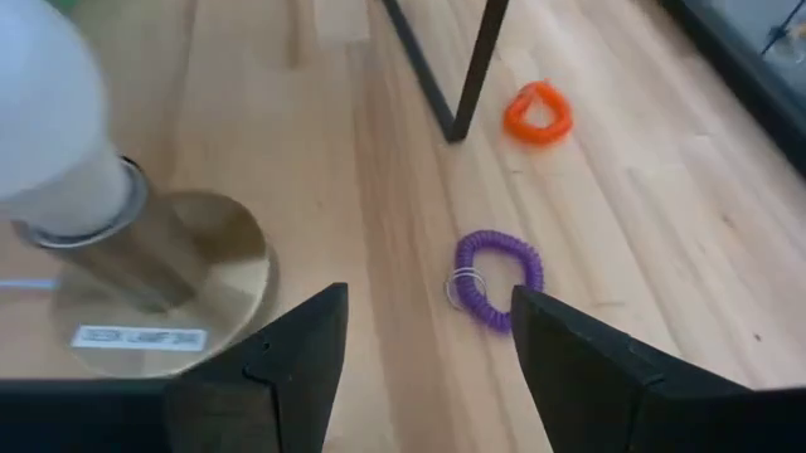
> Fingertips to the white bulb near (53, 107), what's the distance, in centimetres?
10.5 centimetres.
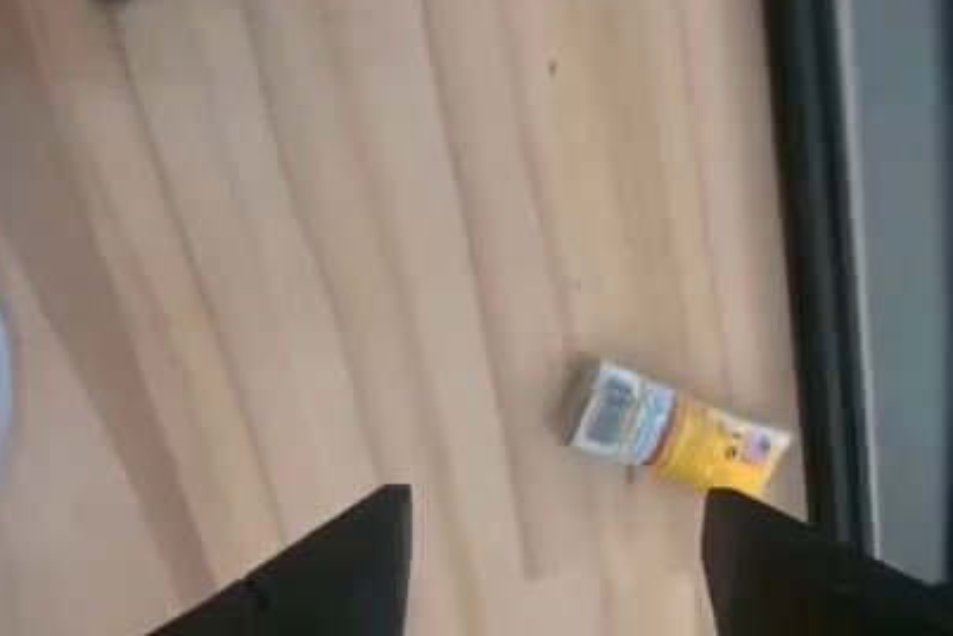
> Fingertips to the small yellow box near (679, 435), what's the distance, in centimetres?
19.7 centimetres.
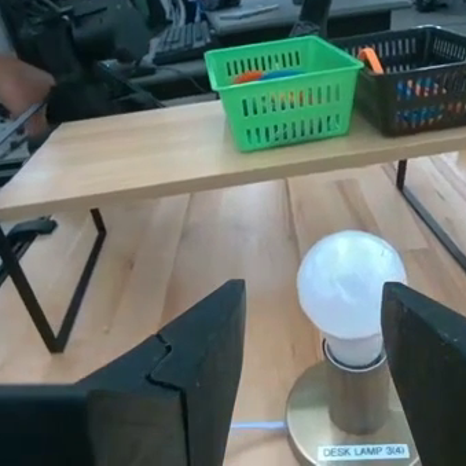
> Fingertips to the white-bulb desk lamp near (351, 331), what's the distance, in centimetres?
12.6 centimetres.
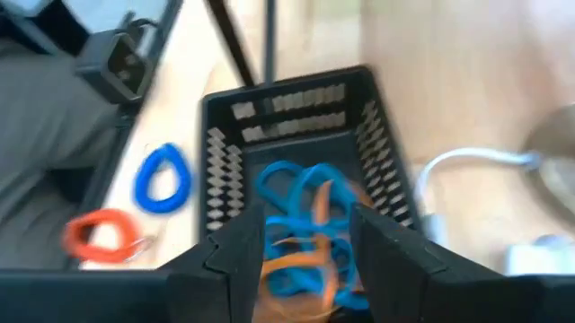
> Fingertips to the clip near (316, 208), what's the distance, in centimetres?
7.0 centimetres.
